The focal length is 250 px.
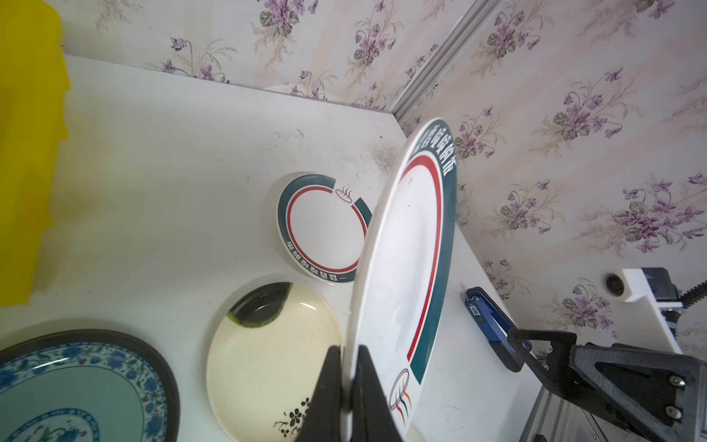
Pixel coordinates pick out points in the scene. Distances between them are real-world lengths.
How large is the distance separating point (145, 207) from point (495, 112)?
72.0 cm

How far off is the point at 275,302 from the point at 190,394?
107mm

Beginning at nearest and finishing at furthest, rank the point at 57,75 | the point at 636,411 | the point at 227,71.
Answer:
the point at 636,411 → the point at 57,75 → the point at 227,71

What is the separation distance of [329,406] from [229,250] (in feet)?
0.92

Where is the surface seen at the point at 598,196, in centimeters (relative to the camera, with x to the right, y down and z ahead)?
(50.9, -4.1, 50.5)

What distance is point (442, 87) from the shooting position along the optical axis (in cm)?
69.7

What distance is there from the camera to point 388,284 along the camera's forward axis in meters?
0.14

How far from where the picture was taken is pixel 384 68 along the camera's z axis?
0.63 meters

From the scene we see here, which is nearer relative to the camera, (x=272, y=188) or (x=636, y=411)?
(x=636, y=411)

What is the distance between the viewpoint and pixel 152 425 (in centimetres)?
20.2

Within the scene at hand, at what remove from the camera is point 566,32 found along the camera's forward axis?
0.51 metres

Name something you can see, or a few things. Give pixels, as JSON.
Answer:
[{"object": "yellow plastic bin", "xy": [26, 153]}]

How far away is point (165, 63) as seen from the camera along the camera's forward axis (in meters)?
0.39

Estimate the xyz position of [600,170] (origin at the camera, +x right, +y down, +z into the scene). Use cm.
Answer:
(50.6, -8.9, 49.8)

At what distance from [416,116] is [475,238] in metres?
0.38

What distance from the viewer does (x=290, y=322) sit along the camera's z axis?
0.30 metres

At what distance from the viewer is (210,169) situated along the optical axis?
0.34 m

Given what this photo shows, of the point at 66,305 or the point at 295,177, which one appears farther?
the point at 295,177
